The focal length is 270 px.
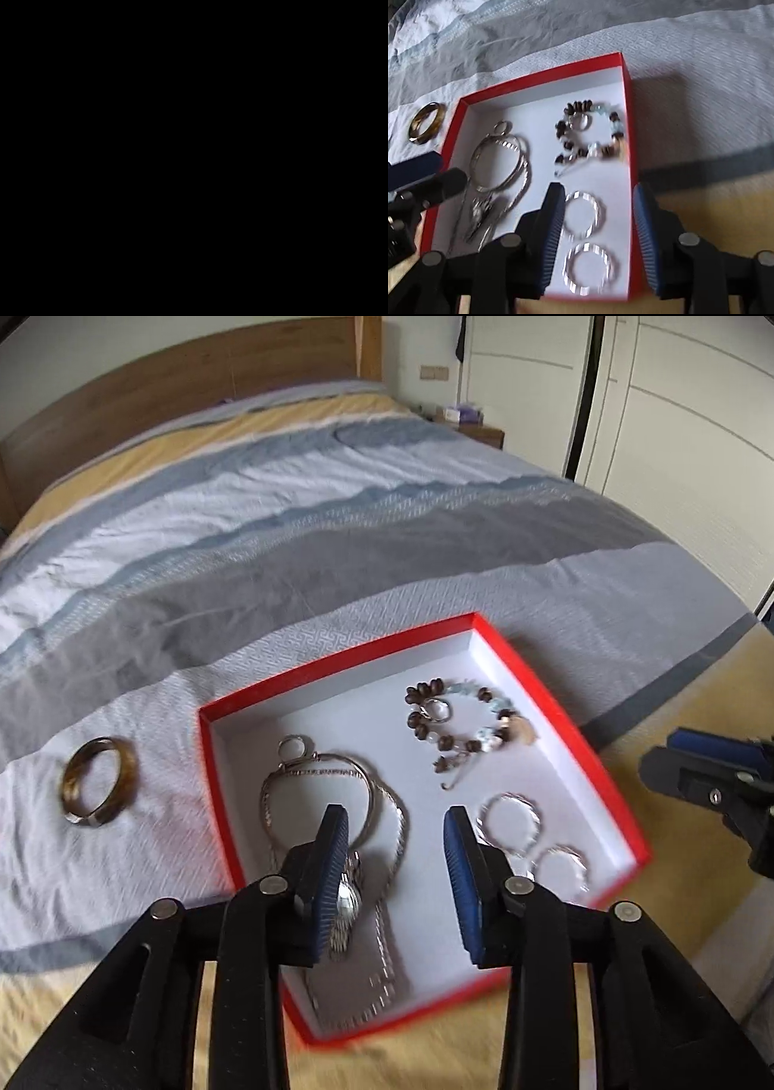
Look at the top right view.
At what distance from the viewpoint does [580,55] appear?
0.293 m

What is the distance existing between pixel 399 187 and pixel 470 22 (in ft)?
1.492

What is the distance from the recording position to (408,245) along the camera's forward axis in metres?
0.103

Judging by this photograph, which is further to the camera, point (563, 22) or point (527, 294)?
point (563, 22)

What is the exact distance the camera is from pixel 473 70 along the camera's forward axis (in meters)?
0.375

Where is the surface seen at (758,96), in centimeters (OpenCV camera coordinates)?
(15.3, -4.8, 19.0)

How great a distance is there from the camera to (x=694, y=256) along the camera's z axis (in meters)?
0.072

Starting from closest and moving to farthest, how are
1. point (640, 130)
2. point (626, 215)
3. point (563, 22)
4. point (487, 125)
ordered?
point (626, 215) < point (640, 130) < point (487, 125) < point (563, 22)

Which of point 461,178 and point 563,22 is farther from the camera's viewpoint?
point 563,22

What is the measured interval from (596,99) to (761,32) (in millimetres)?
195

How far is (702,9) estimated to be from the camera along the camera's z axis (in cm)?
25.9

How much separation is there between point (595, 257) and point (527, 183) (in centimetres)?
9.5

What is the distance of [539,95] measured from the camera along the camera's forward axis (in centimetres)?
28.4

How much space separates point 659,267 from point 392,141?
0.478 meters

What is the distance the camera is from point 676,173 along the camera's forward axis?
0.198 metres

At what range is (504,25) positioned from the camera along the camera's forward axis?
1.354 ft

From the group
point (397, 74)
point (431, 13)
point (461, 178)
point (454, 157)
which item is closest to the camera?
point (461, 178)

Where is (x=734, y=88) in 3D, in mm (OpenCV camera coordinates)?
(135, -57, 203)

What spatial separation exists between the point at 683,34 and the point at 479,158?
26.4cm

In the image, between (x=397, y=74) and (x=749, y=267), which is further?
(x=397, y=74)

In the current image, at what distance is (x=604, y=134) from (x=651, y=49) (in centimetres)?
10.8

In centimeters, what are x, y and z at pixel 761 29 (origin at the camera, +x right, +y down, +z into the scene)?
(19.4, -13.1, 21.5)

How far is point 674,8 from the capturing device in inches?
10.86
